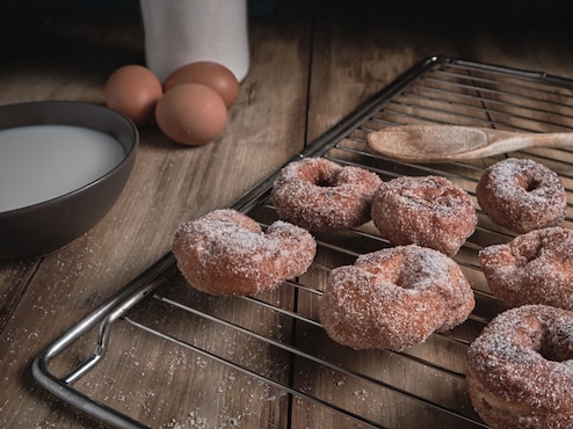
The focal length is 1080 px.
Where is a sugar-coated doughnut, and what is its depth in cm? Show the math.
Location: (394, 298)
Edge pixels: (320, 313), (469, 284)
Span in pixels = sqrt((469 - 320)^2 + (313 - 284)^2) = 152 px
True span: about 7.9 cm
Distance = focal length * true span / span in pixels = 1080 * 7.9 / 152 = 56.1 cm
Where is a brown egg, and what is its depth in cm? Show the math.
Location: (208, 79)
Edge pixels: (173, 72), (238, 86)
Span in pixels = sqrt((238 - 173)^2 + (86 - 72)^2) = 66 px
True span: about 5.1 cm
Distance = focal length * true span / span in pixels = 1080 * 5.1 / 66 = 83.5 cm
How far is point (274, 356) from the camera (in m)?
0.58
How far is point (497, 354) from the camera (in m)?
0.53
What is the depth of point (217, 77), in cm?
81.8
